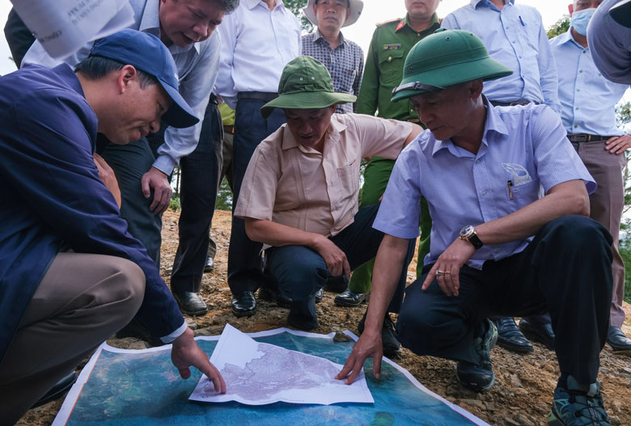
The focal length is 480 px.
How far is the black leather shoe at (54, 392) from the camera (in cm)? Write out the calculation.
Edge pixels: (33, 408), (74, 371)
Real span across the line of sight ≈ 19.2 cm
Apparent span = √((74 − 33)² + (408 − 371)²) = 55 px
Distance from the camera = focal length × real span ÷ apparent span = 480 × 19.2 ÷ 55 = 167.6 cm
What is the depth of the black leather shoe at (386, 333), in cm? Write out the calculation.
Edge pixels: (388, 313), (388, 358)
Real span across the line of sight ≈ 20.6 cm
Apparent span = 358 − 313 = 45 px
Distance from the camera = focal length × real span ÷ apparent span = 480 × 20.6 ÷ 45 = 219.7 cm
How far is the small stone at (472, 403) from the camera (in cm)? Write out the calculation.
Edge pixels: (460, 400), (486, 408)
Real span across the line of sight ≈ 10.6 cm
Apparent span = √((486 − 460)² + (408 − 400)²) = 27 px
Distance from the camera = focal length × real span ÷ apparent span = 480 × 10.6 ÷ 27 = 188.4 cm
